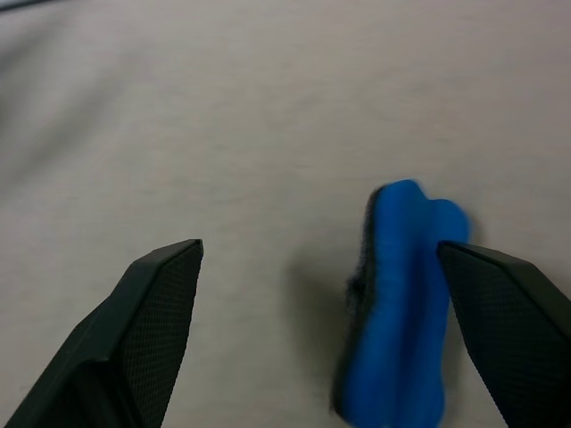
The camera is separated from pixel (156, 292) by 6.9 cm.
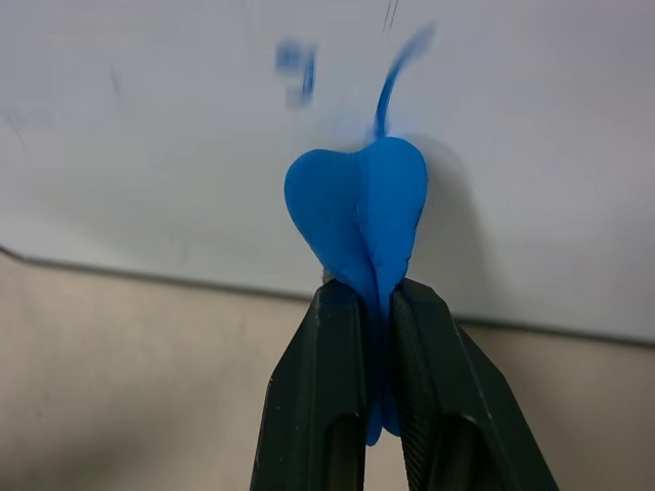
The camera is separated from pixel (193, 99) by 10.3 cm.
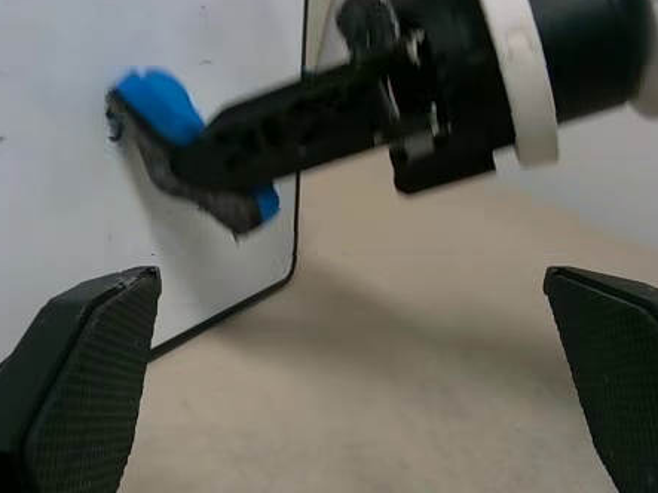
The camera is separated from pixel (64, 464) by 6.5 cm.
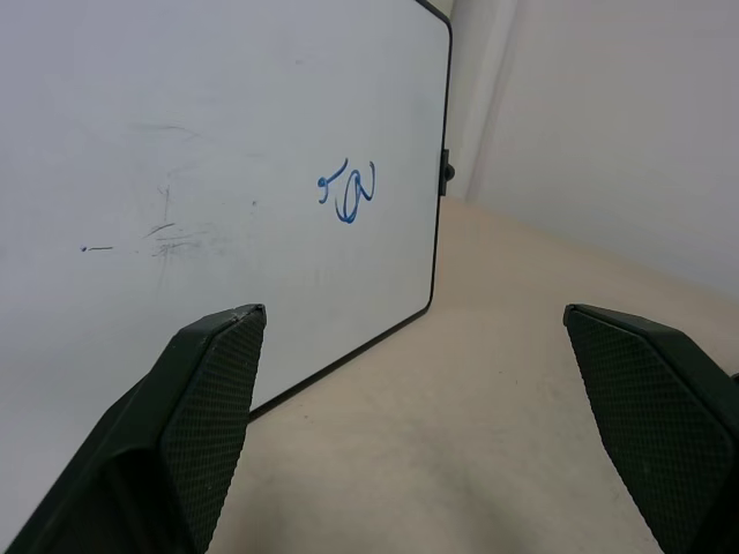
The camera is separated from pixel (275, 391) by 20.5 cm.
